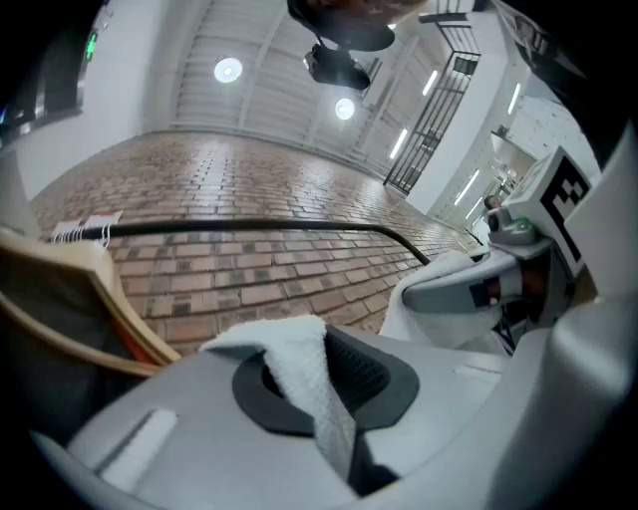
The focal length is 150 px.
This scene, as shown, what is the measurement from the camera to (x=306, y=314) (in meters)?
0.377

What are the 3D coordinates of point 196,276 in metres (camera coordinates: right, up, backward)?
(-0.323, -0.061, -0.329)

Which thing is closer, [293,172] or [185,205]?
[185,205]

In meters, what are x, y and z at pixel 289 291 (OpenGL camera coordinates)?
(-0.085, -0.107, -0.411)

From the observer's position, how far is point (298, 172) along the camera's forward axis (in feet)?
4.809

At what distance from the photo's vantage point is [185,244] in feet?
1.249

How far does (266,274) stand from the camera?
1.390 ft

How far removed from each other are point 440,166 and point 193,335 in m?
4.695

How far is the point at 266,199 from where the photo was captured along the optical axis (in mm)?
780

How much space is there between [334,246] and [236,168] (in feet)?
3.363

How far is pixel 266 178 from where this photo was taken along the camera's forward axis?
3.375 ft

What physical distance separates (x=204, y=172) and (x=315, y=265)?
3.226 ft

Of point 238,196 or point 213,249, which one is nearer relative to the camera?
point 213,249

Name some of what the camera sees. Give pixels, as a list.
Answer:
- rail [249,228]

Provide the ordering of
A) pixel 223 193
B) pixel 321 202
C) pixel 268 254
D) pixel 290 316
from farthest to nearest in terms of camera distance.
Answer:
pixel 321 202 → pixel 223 193 → pixel 268 254 → pixel 290 316

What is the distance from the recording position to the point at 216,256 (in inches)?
15.72

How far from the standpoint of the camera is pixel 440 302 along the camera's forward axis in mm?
96

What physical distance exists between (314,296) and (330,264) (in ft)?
0.544
